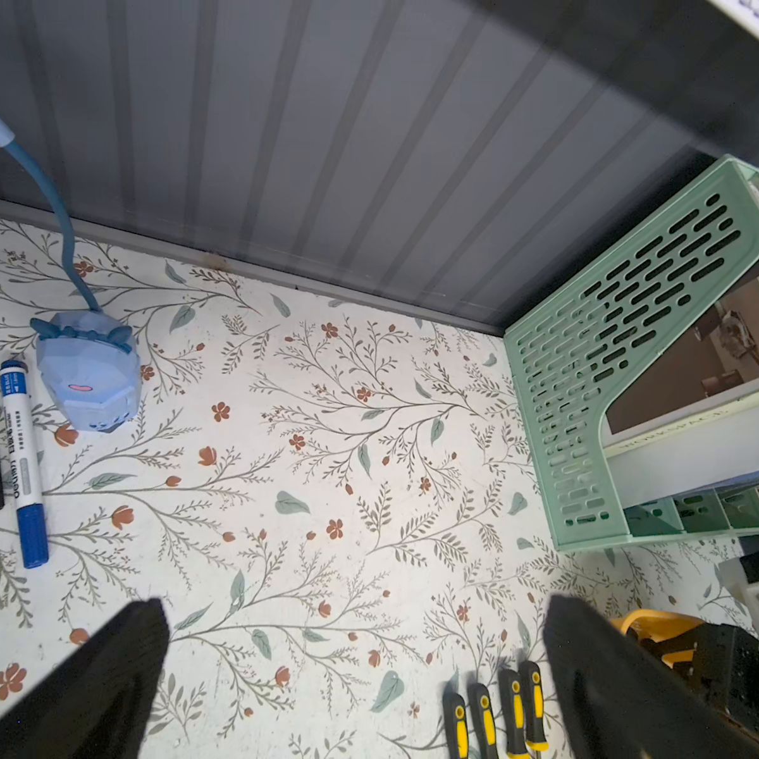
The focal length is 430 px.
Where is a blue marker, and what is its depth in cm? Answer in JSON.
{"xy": [23, 456], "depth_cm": 29.6}
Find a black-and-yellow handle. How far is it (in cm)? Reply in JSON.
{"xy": [529, 670], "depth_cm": 38.1}
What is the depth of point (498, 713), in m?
0.367
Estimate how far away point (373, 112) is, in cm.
33.2
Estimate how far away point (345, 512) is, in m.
0.384
